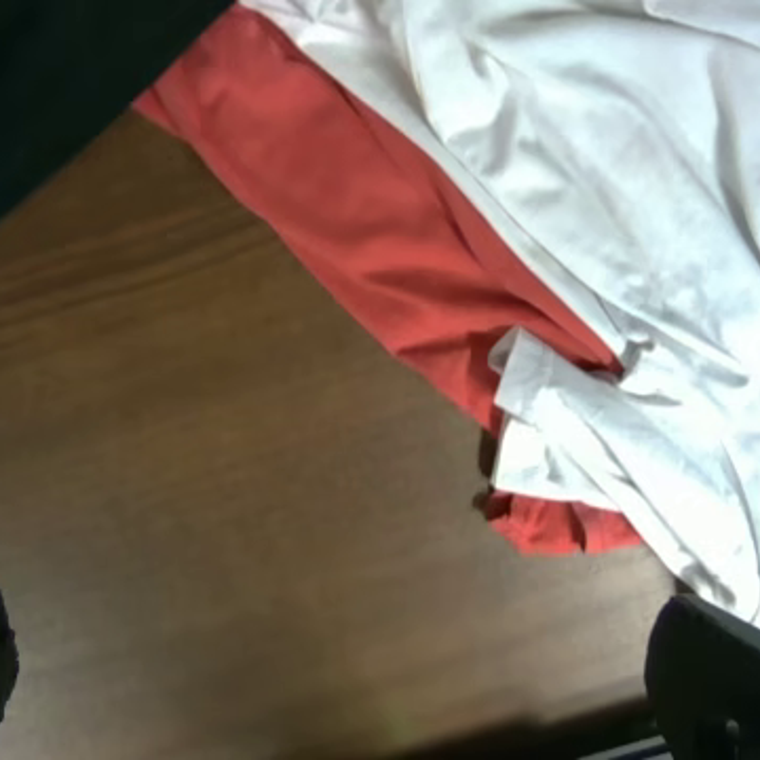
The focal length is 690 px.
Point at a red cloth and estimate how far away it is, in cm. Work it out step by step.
Pixel: (319, 167)
Edges: (193, 46), (497, 339)
Span in the image = √((497 - 193)² + (339 - 46)²) = 422 px
True span ≈ 19.1 cm
Depth = focal length · true span / span in the image = 690 · 19.1 / 422 = 31.2 cm
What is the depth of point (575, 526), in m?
0.360
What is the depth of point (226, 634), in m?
0.378
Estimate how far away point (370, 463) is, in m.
0.350
